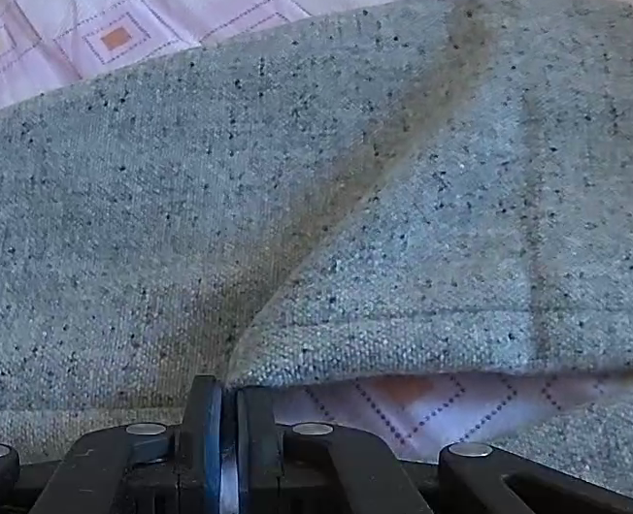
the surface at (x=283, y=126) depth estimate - 0.19 metres
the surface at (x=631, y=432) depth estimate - 0.14 metres
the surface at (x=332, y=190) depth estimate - 0.18 metres
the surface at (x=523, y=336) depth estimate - 0.15 metres
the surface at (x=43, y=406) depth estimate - 0.14 metres
